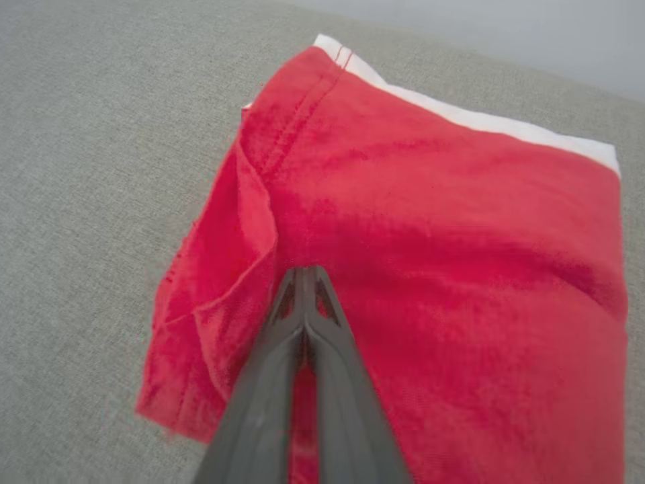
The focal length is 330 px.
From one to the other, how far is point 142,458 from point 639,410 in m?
0.182

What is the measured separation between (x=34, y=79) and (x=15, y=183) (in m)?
0.091

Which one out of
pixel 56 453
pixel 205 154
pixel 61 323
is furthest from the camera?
pixel 205 154

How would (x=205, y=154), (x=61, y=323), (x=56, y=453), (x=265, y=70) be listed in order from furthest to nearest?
(x=265, y=70) → (x=205, y=154) → (x=61, y=323) → (x=56, y=453)

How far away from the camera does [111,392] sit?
124 mm

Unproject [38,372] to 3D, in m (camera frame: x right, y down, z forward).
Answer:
(-0.121, 0.055, 0.130)

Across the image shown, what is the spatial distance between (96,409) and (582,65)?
0.325m

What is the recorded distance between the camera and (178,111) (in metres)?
0.189

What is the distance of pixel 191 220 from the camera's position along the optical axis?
0.507 feet

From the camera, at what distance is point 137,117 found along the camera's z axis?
189mm

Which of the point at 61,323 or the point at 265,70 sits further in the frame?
the point at 265,70

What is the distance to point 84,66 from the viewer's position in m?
0.218

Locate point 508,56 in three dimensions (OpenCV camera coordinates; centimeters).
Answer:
(12.8, -12.7, 23.3)

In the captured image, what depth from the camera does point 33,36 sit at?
0.246 m

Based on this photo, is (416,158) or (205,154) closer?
(416,158)

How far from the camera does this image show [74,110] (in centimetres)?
19.7

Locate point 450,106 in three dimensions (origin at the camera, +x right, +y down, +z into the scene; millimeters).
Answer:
(66, -70, 176)

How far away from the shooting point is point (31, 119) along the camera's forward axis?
19.8 centimetres

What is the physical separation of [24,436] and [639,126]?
0.324 meters

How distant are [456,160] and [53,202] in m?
0.202

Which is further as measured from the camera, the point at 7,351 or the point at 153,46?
the point at 153,46

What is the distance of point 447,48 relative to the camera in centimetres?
20.9

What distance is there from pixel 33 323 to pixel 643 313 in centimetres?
25.7
